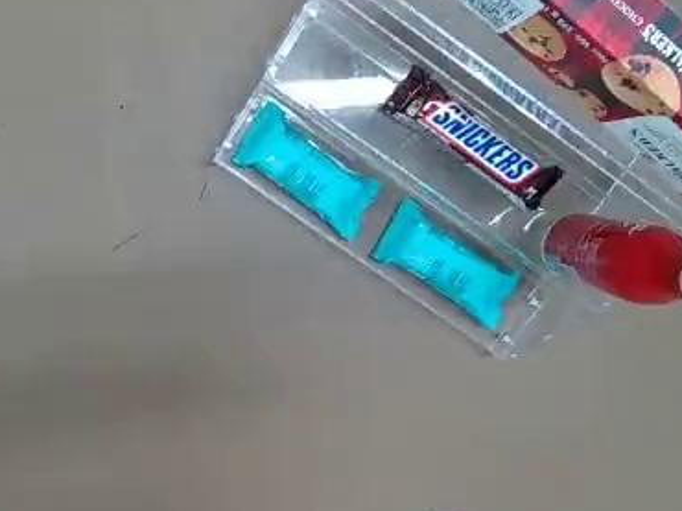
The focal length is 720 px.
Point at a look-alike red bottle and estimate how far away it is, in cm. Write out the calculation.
Position in the image: (647, 270)
Edges: (641, 302), (654, 224)
Span in pixels = √((654 - 641)² + (302 - 224)²) = 79 px
True span ≈ 4.9 cm
Distance from the camera = focal length × true span / span in pixels = 720 × 4.9 / 79 = 44.7 cm
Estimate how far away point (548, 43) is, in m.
0.411
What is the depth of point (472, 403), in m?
0.650
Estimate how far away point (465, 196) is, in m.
0.605
